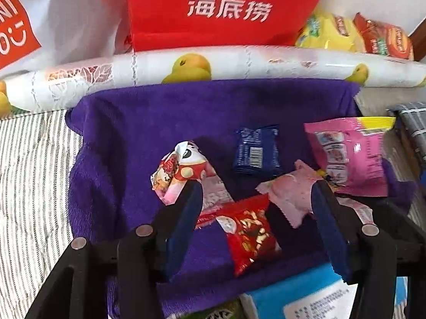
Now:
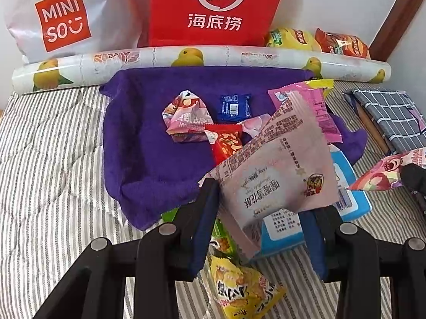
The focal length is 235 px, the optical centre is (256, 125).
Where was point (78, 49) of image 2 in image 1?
[28, 65]
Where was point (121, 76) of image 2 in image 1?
[87, 106]
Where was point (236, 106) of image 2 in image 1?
[259, 151]
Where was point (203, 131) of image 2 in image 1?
[214, 218]
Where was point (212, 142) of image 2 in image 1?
[228, 234]
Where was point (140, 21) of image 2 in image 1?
[116, 6]
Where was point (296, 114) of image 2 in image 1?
moved
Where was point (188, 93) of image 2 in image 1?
[188, 149]
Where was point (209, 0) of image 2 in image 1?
out of view
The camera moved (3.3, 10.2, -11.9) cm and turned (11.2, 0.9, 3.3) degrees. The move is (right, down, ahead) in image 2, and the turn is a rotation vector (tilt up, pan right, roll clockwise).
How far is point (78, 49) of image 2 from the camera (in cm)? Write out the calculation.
Same point in image 1: (28, 65)
Lens distortion: too large to triangulate
Estimated depth ≈ 27.8 cm
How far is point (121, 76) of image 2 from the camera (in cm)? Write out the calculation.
Same point in image 1: (87, 106)
Lens distortion: too large to triangulate
Estimated depth ≈ 30.2 cm
